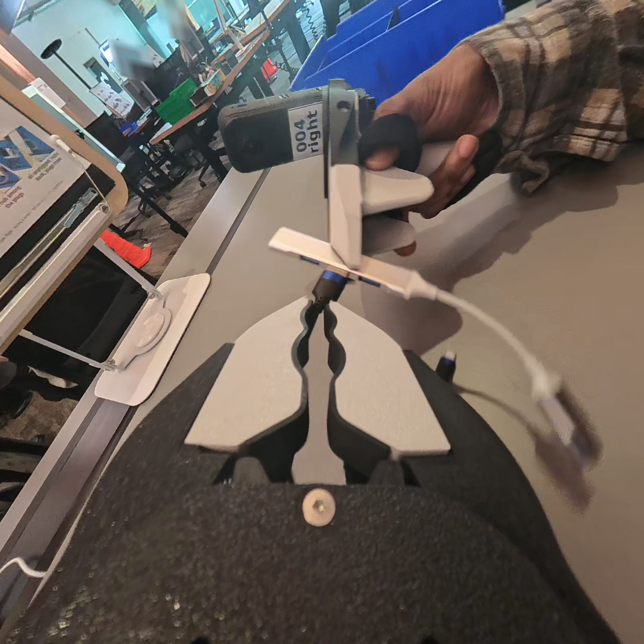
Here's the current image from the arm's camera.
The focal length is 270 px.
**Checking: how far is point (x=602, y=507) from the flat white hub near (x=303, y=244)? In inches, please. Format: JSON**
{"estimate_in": 8.0}

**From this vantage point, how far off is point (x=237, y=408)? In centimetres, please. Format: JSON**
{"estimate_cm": 7.2}

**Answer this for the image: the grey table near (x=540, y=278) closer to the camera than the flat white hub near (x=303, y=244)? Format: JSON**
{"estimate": false}

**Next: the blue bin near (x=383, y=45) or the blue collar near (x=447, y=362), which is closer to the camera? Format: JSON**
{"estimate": "blue collar"}

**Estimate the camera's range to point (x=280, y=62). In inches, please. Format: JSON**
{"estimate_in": 171.5}

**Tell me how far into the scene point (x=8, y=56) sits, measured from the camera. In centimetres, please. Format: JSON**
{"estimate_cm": 440.1}

